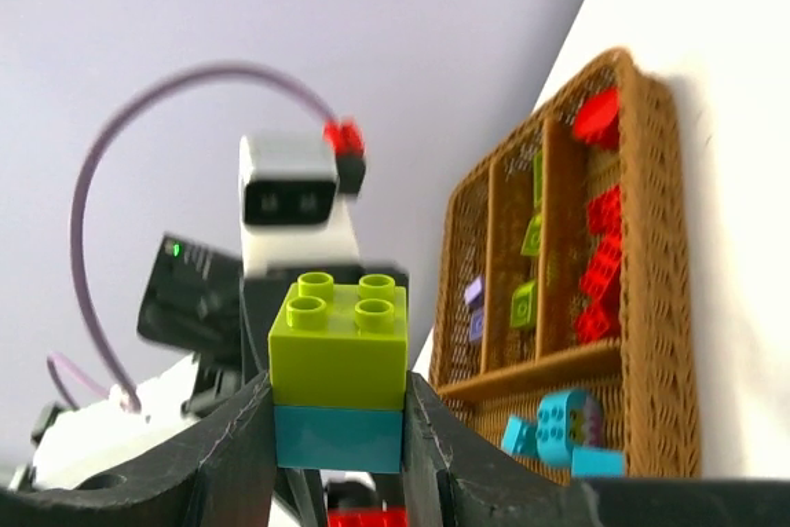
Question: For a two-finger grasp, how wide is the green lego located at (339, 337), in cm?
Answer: 3.1 cm

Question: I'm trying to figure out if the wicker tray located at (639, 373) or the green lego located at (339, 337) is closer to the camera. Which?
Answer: The green lego

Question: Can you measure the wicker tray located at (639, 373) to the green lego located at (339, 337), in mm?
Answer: 294 mm

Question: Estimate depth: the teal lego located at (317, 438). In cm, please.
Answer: 12.9 cm

